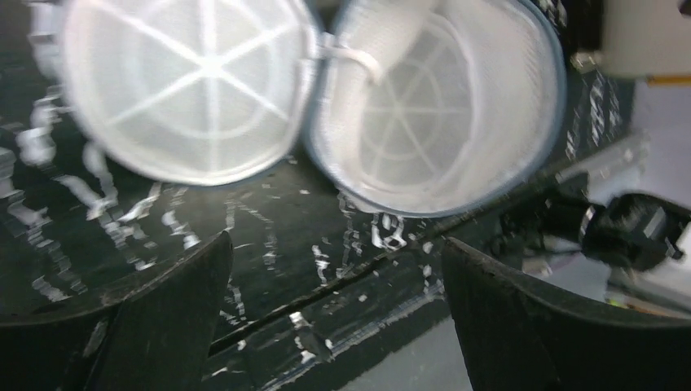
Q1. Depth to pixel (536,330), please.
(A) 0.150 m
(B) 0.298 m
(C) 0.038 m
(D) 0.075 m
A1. (D) 0.075 m

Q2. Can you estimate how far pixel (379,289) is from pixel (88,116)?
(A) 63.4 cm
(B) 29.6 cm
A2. (B) 29.6 cm

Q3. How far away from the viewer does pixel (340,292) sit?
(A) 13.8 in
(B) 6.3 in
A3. (A) 13.8 in

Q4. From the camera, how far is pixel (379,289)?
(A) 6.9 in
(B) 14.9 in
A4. (B) 14.9 in

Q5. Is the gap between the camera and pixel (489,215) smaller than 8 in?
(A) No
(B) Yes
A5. (A) No

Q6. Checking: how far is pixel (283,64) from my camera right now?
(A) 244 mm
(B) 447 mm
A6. (A) 244 mm

